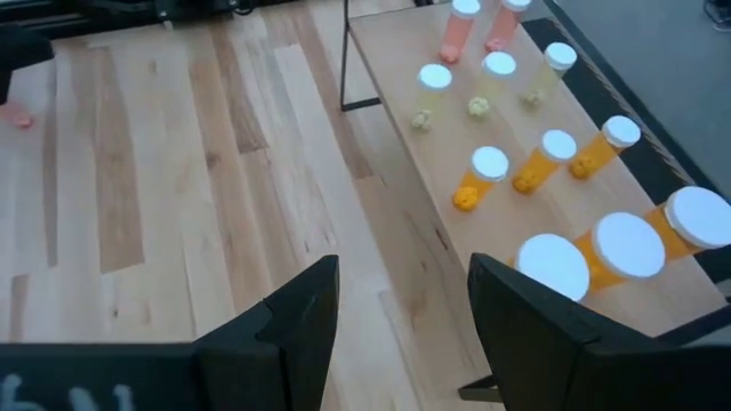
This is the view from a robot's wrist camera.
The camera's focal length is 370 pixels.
To wedge a folded napkin into the gap between the white cap at pixel <697, 209> and the pink bottle at pixel <458, 30>, which side of the pink bottle at pixel <458, 30> should it go against, from the camera's view: left or right? -> Right.
Which arrow key, left or right, moves a cursor on this image from the pink bottle at pixel <458, 30> toward the white cap at pixel <697, 209>? -> Right.
If paint floods the photo upward from the bottom, does the white cap at pixel <697, 209> stay clear of it longer than the pink bottle at pixel <458, 30>? -> No.
